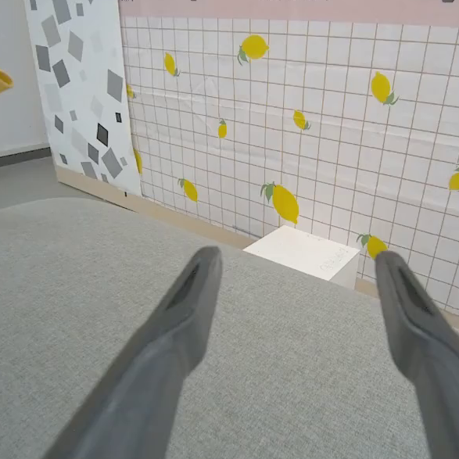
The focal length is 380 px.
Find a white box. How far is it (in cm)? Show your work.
Position in the image: (299, 250)
Opposite edges: (262, 238), (355, 269)
Size in pixels = sqrt((355 - 262)**2 + (269 - 238)**2) = 98 px
Actual size ~ 23.3 cm
Distance = focal length * actual size / size in pixels = 380 * 23.3 / 98 = 90.3 cm
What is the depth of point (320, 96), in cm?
82.9
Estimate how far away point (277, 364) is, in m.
0.275
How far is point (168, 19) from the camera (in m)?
0.981
